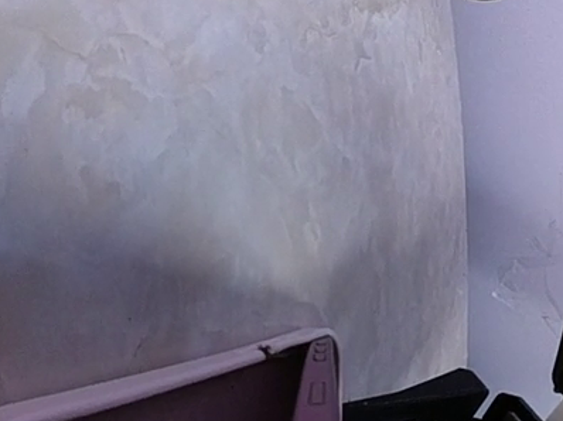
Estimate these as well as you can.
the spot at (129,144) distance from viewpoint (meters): 0.113
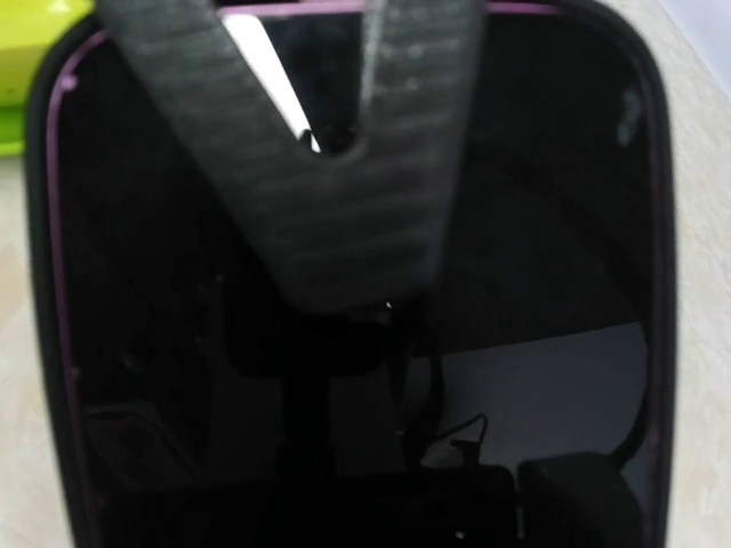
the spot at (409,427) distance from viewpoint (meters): 0.064
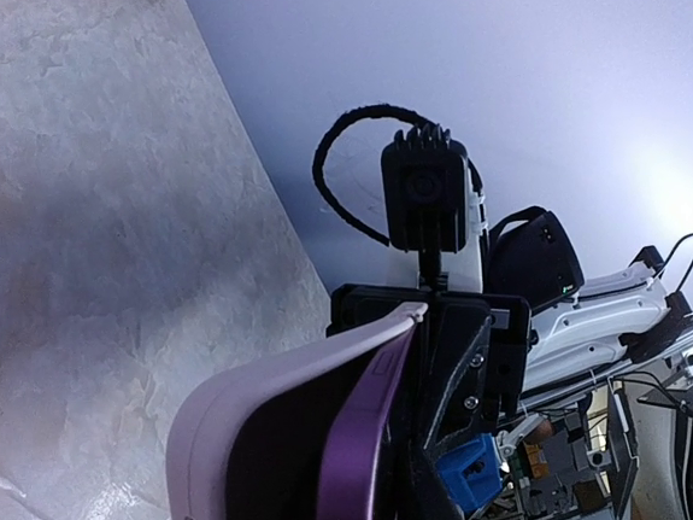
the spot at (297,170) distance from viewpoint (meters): 0.635
